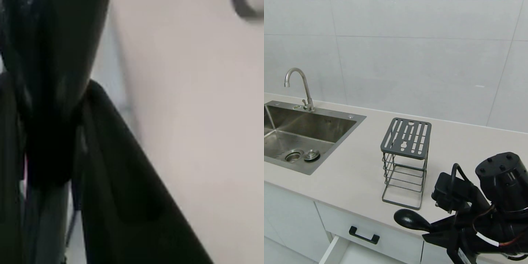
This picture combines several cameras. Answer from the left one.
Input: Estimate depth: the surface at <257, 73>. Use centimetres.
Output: Approximately 24.5 cm
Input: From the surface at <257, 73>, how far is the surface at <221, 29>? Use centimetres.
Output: Approximately 2.8 cm
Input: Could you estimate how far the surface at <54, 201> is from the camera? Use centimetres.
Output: Approximately 11.2 cm
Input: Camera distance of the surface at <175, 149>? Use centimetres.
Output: Approximately 23.8 cm
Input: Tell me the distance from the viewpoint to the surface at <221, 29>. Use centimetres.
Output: Approximately 24.2 cm
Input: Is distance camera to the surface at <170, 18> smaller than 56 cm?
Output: Yes
